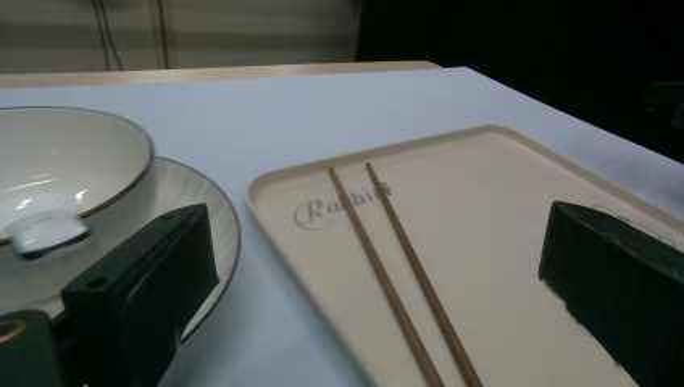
What depth does the camera see the spot at pixel (78, 179) at, in cm? Roughly is fine.
Answer:
20 cm
What's the camera's distance to the chopsticks @ (381, 266), in cm? Roughly is fine.
Answer:
24 cm
Quick one: the spot at pixel (371, 152) nearer the lens than the spot at pixel (523, 253)? Yes or no?
Answer:
No
What's the distance from my viewpoint to the spot at pixel (494, 308), in cm? Roughly is fine.
Answer:
23 cm
Compute the depth of the spot at pixel (368, 141) in camera coordinates. (Unit: cm) Roughly is fine.
Answer:
39 cm
